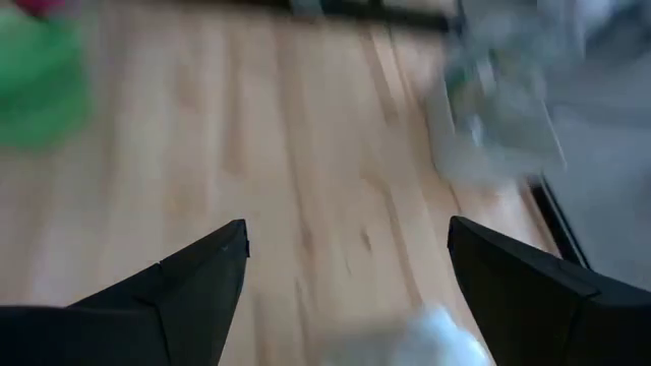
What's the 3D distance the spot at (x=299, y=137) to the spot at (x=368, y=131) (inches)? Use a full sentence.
distance from the spot at (x=299, y=137) to the spot at (x=368, y=131) is roughly 3.9 inches
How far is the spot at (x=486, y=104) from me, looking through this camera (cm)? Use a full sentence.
The spot at (x=486, y=104) has a depth from the camera of 39.9 centimeters.
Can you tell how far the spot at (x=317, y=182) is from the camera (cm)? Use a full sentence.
The range from the camera to the spot at (x=317, y=182) is 38.9 centimeters.
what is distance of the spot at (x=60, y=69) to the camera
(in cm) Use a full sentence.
The distance between the lens and the spot at (x=60, y=69) is 26.9 centimeters.
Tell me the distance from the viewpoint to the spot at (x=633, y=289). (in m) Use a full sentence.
The spot at (x=633, y=289) appears at a camera distance of 0.062 meters.
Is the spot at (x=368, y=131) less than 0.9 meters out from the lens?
yes
